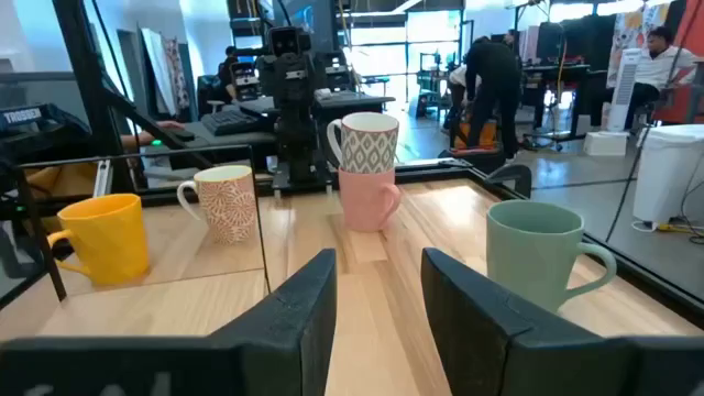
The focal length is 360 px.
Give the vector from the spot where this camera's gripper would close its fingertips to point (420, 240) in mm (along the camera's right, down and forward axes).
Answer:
(95, 40, 401)

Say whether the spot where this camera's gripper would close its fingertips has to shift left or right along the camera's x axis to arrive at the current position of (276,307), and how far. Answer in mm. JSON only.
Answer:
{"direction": "left", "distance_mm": 24}

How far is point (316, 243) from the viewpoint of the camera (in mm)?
515

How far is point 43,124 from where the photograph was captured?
27.79 inches

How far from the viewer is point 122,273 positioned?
0.463 meters

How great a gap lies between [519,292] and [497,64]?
3050 millimetres

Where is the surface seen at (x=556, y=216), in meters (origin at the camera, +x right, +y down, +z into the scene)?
(0.216, 0.017, 0.366)

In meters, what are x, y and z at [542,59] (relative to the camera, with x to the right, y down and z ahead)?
(1.967, -1.402, 3.541)

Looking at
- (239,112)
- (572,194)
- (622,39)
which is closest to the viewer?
(239,112)

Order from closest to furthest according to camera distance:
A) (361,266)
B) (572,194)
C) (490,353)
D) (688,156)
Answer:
(490,353) → (361,266) → (688,156) → (572,194)

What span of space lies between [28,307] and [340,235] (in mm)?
385

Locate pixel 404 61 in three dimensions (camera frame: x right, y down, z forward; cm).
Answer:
(73.4, -178.5, 457.4)

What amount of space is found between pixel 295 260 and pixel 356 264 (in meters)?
0.083

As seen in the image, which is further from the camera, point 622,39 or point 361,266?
point 622,39

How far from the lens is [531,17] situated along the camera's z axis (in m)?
4.053

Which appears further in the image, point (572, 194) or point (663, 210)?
point (572, 194)

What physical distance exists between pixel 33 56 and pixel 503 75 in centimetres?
397.9

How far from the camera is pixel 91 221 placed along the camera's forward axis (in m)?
0.421

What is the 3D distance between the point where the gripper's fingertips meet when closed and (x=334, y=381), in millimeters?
224

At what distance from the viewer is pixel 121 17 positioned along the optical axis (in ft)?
11.338

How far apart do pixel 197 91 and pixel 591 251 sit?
390.9 cm

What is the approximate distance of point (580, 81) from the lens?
11.462 ft

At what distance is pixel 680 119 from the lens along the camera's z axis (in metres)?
3.277

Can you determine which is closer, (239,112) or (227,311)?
(227,311)

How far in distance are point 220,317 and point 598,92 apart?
14.098ft

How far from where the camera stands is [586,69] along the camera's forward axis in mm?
3405

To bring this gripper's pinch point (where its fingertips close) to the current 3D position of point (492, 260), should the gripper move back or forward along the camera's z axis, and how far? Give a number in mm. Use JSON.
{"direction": "forward", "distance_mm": 252}
